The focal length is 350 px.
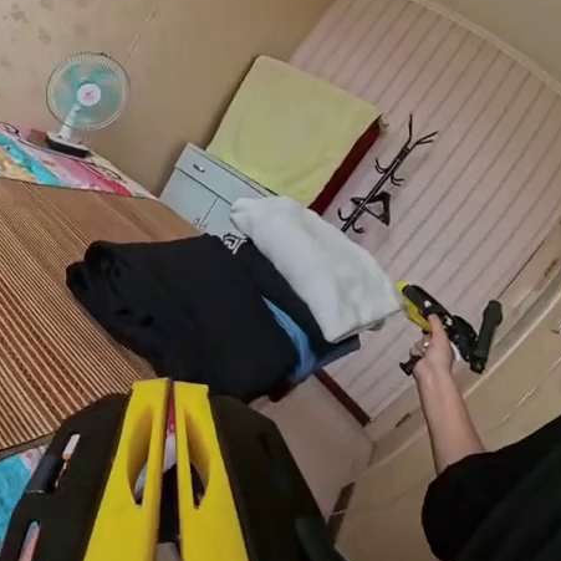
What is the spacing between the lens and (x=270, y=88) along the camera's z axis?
2.62 m

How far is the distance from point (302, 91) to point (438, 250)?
148.3 cm

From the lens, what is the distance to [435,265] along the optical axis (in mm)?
2643

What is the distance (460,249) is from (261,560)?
2893 mm

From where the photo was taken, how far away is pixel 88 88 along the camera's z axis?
1425 millimetres

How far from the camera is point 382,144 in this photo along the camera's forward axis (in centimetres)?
269.9

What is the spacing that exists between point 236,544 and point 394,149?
9.744ft

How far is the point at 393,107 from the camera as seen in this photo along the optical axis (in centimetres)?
267.7

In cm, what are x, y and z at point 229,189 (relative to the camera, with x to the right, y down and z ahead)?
(-33.5, -65.5, 253.6)

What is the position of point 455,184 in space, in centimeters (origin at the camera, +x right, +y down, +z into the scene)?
(132.6, -77.2, 258.4)

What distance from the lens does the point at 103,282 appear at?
1.774ft

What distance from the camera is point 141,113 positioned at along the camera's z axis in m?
2.10

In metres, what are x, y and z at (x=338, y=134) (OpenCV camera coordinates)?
(0.449, -1.040, 2.521)

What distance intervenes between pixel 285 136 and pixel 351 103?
53.5 centimetres

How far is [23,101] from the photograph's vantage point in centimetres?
139.5

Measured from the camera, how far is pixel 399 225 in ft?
8.83
